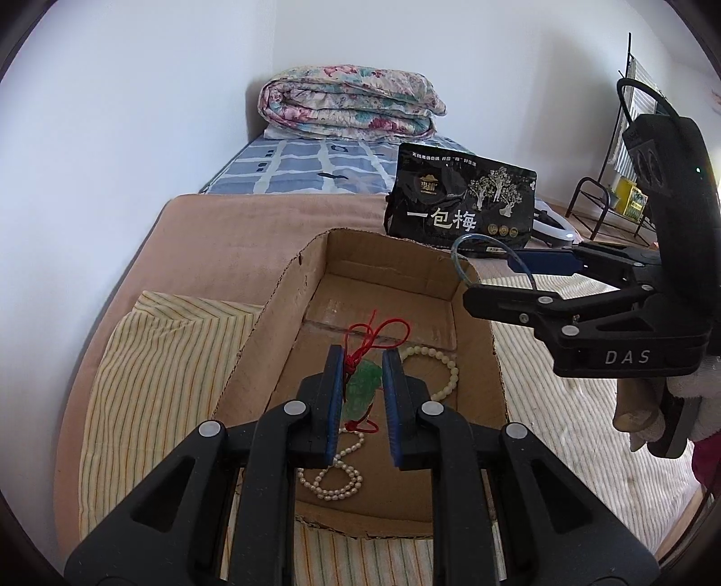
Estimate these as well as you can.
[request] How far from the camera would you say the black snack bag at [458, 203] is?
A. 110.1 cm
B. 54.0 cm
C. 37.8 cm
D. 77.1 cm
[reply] C.
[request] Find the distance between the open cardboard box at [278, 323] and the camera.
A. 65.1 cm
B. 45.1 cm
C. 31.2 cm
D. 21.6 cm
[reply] D.
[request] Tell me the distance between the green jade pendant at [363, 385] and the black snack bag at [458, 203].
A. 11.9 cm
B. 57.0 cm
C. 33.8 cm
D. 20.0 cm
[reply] C.
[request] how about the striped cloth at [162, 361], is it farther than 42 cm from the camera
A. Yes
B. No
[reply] B.
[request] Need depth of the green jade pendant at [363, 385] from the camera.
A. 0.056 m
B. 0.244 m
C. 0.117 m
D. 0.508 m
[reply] C.
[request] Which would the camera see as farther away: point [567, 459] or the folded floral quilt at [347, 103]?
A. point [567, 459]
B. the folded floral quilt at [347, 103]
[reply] B.
